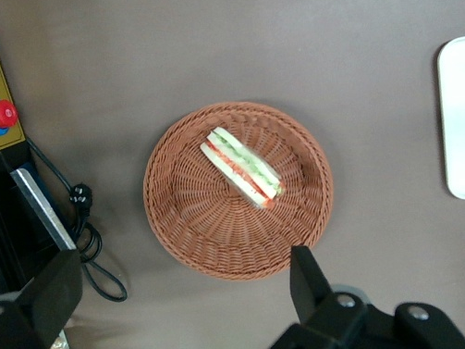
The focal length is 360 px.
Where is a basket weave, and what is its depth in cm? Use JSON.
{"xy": [231, 240], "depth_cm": 61.5}
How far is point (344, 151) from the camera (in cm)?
59.2
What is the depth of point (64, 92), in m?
0.585
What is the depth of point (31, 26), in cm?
56.5
